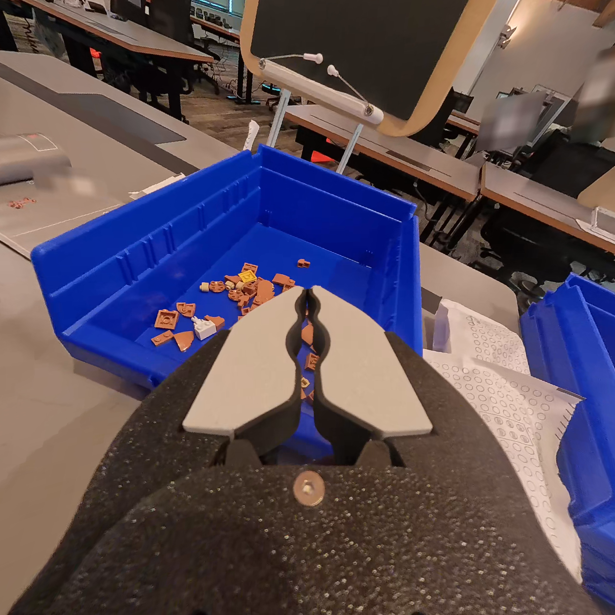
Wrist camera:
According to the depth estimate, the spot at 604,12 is 457 cm from the camera.
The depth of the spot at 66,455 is 16 cm.
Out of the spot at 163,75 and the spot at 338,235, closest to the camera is the spot at 338,235.
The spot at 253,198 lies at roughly 35 cm from the camera.
